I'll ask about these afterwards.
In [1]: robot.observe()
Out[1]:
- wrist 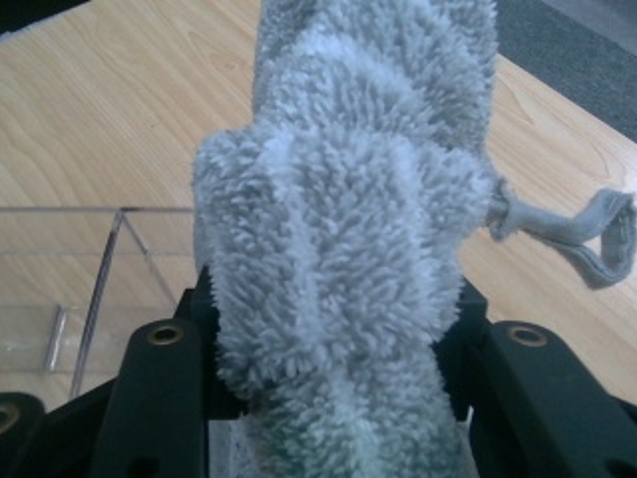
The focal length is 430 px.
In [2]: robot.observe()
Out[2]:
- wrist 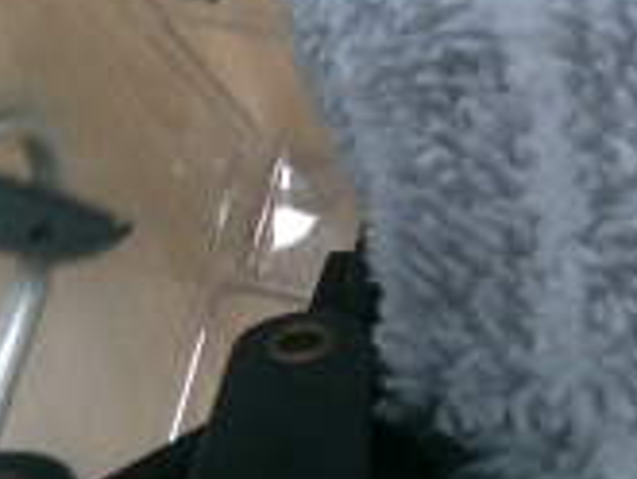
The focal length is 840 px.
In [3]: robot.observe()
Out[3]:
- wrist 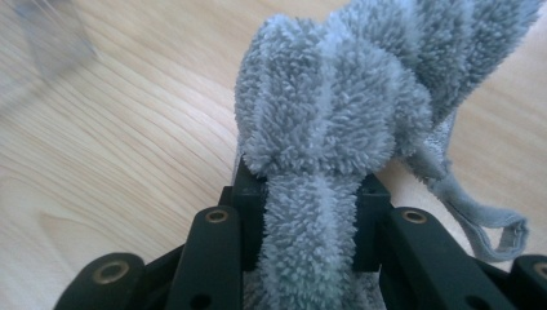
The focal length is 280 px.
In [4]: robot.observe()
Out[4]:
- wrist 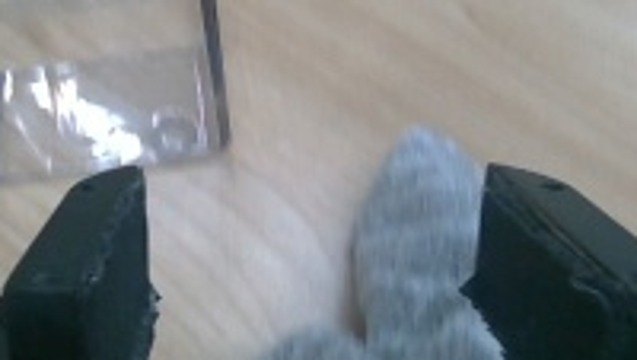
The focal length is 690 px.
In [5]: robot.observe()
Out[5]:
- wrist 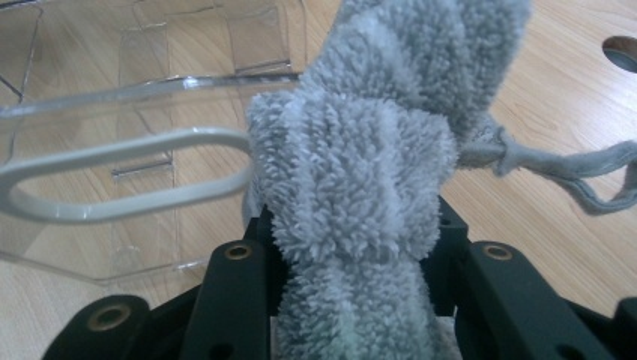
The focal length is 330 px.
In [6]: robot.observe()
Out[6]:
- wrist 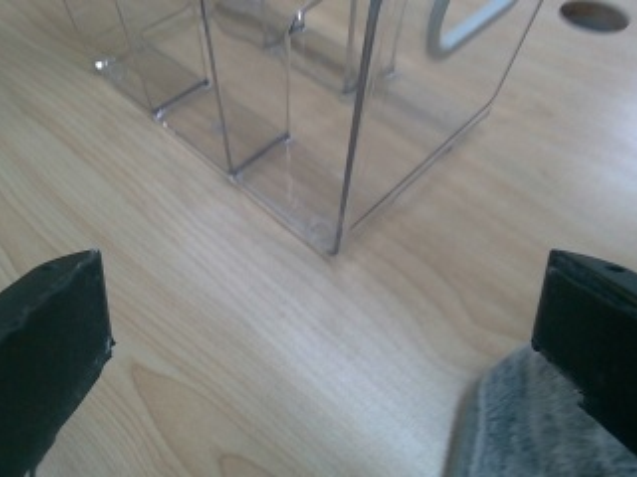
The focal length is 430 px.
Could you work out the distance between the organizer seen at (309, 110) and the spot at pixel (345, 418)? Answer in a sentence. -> The distance is about 19.3 centimeters.
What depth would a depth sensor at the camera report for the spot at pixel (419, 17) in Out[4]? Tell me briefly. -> Around 25.2 centimeters.
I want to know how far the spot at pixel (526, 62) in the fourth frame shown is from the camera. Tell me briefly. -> 24.5 centimeters, roughly.
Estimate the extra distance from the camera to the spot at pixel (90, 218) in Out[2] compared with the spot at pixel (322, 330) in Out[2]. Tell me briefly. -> Roughly 5.1 centimeters farther from the camera.
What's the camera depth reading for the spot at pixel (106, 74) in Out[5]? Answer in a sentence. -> It's 27.6 centimeters away.
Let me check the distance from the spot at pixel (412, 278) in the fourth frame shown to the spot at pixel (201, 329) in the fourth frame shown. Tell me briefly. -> About 6.2 centimeters, straight-line.
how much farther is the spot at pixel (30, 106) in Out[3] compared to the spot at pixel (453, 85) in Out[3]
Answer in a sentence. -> Depth difference is 12.5 centimeters.
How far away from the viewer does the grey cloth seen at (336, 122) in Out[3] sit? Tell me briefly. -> Somewhere near 7.5 centimeters.
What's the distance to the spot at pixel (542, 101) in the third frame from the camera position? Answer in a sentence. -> The camera is 17.8 centimeters from the spot at pixel (542, 101) in the third frame.
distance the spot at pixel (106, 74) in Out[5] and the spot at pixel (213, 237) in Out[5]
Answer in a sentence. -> It's about 18.2 centimeters.
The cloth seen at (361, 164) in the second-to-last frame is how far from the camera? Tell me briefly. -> Around 7.3 centimeters.
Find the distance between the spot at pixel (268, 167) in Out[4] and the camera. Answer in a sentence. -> I'd estimate 22.3 centimeters.
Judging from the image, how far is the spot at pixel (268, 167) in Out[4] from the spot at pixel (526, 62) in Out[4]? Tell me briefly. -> About 9.7 centimeters, straight-line.
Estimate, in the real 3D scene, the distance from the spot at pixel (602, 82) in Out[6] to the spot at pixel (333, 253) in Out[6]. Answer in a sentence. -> It's about 23.5 centimeters.
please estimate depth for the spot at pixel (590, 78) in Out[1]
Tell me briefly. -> 130.3 centimeters from the camera.
